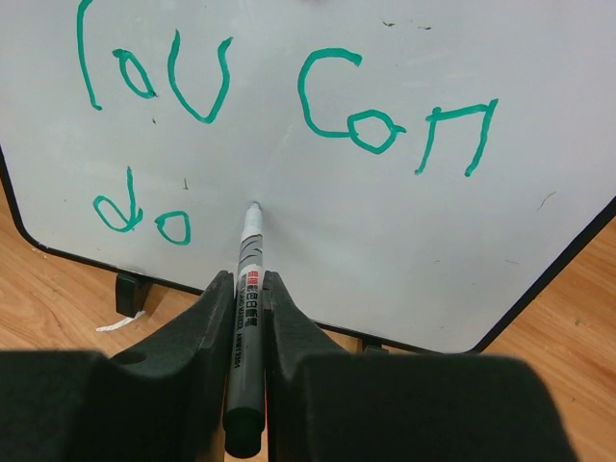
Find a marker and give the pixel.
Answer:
(250, 242)

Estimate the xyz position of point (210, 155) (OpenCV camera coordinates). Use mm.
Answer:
(-47, -36, 193)

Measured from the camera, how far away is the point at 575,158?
17.5cm

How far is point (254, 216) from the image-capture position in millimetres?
195

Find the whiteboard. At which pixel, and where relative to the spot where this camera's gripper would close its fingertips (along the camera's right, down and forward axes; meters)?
[401, 221], offset (0.066, -0.023, 0.057)

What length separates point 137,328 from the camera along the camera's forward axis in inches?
10.61

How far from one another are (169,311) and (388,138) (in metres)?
0.187

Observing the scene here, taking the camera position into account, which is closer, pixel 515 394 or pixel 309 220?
pixel 515 394

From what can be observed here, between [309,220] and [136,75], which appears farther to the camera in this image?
[309,220]

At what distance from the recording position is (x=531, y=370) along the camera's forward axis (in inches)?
1.43

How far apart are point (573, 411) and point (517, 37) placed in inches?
10.34

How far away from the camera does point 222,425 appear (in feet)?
0.317

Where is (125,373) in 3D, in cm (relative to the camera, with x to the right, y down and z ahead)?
(-1.8, 1.4, 4.0)

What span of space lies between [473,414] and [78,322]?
0.290 meters

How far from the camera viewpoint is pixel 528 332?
309 millimetres

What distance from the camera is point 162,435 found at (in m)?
0.054

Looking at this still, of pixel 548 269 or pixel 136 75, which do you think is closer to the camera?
pixel 136 75

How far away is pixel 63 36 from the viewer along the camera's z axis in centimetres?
16.4

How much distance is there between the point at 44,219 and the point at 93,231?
3.1 centimetres
